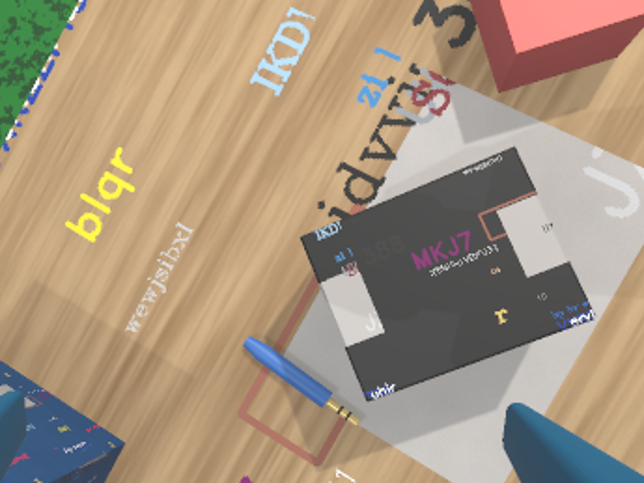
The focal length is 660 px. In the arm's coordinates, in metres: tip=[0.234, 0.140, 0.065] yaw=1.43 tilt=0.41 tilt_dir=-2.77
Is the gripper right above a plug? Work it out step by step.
Plug: at (297, 377)
Going straight down, the gripper lands at: (337, 354)
Error right in the picture ≈ -0.014 m
Error up in the picture ≈ -0.008 m
Picture right, in the arm's axes = (cos(yaw), sin(yaw)) = (cos(1.43), sin(1.43)) = (0.140, 0.990)
Picture up, in the arm's axes = (-sin(yaw), cos(yaw)) = (-0.990, 0.140)
Move = error right * picture right + error up * picture up = -0.014 * (0.140, 0.990) + (-0.008) * (-0.990, 0.140) = (0.006, -0.015) m
Target = tip + move = (0.234, 0.140) + (0.006, -0.015) = (0.240, 0.125) m
Length of the move = sqrt(0.006^2 + (-0.015)^2) = 0.016 m
Lined up (within 0.02 m)? 0.016 < 0.02, so yes
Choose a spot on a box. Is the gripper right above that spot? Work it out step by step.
Box: at (445, 276)
Going straight down, the gripper lands at: (337, 354)
Error right in the picture ≈ 0.036 m
Error up in the picture ≈ 0.028 m
Picture right, in the arm's axes = (cos(yaw), sin(yaw)) = (cos(1.43), sin(1.43)) = (0.140, 0.990)
Picture up, in the arm's axes = (-sin(yaw), cos(yaw)) = (-0.990, 0.140)
Move = error right * picture right + error up * picture up = 0.036 * (0.140, 0.990) + 0.028 * (-0.990, 0.140) = (-0.023, 0.040) m
Target = tip + move = (0.234, 0.140) + (-0.023, 0.040) = (0.211, 0.180) m
Length of the move = sqrt((-0.023)^2 + 0.040^2) = 0.046 m
Lined up (within 0.02 m)? 0.046 >= 0.02, so no
